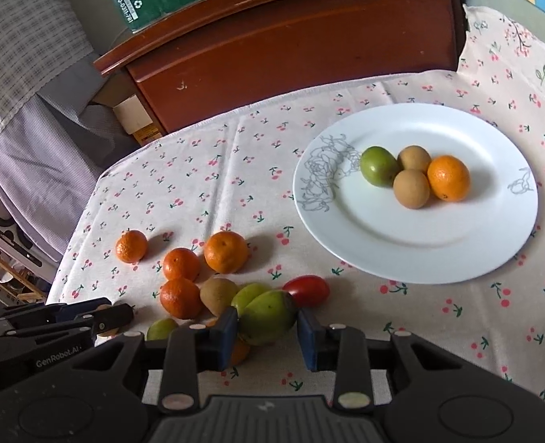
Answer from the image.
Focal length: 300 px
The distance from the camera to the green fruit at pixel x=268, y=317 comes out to 0.135 m.
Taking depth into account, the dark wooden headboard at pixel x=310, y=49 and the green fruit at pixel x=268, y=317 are 0.320 m apart.
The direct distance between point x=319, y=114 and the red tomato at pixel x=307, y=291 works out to 0.227 m.
